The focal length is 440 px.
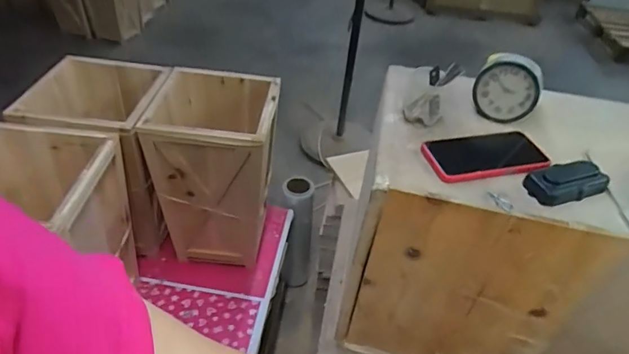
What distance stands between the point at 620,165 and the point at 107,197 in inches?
33.97

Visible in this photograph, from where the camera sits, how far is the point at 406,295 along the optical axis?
650 millimetres

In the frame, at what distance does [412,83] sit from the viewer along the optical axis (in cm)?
66.3

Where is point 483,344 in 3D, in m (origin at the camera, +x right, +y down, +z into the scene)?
(0.257, 0.255, 0.676)

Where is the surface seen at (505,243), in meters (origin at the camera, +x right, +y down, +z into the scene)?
(0.232, 0.081, 0.541)

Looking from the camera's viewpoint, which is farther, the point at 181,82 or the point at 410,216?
the point at 181,82

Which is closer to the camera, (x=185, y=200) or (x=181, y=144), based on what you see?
(x=181, y=144)

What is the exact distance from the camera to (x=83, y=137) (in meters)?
0.830

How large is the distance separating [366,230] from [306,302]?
1.007 meters

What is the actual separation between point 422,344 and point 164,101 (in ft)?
2.427

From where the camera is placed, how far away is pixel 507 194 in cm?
56.4

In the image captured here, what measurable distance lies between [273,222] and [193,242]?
26.2 cm

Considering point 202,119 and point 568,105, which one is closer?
point 568,105

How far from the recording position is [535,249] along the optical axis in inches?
21.21

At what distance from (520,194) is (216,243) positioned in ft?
2.478

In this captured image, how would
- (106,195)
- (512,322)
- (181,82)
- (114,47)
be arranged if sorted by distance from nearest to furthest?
1. (512,322)
2. (106,195)
3. (181,82)
4. (114,47)

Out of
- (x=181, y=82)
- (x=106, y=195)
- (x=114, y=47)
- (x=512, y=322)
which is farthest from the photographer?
(x=114, y=47)

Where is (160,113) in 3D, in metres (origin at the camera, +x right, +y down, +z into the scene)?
(-0.353, -0.146, 1.022)

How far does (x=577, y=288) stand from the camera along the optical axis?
1.860 feet

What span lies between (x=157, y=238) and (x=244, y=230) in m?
0.243

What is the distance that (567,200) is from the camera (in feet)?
1.804

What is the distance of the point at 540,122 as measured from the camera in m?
0.641

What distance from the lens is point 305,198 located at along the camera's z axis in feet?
4.399
